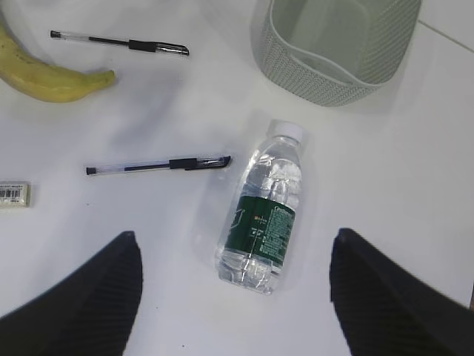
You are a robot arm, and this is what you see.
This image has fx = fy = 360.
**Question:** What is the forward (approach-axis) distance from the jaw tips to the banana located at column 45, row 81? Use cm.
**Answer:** 26.6 centimetres

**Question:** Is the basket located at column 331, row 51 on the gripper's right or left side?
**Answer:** right

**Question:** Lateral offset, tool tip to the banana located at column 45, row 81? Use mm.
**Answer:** left 180 millimetres

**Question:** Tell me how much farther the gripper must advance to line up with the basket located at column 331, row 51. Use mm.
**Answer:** 398 millimetres

